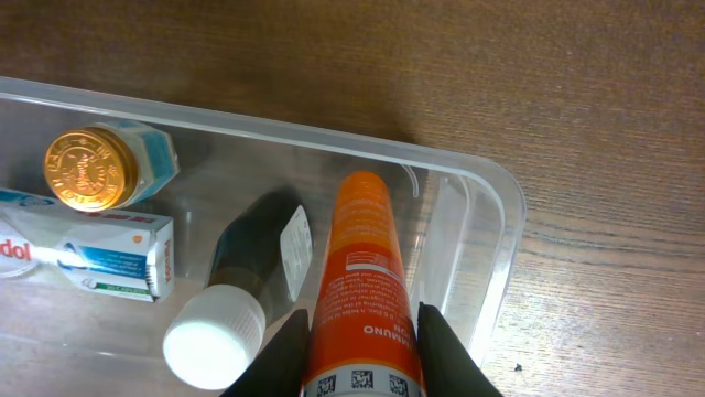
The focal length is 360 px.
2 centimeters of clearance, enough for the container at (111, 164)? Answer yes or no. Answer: no
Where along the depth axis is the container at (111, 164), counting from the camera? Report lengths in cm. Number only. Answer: 16.4
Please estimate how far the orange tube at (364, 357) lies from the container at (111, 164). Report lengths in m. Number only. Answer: 0.153
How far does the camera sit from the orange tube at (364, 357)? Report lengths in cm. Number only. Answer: 7.1
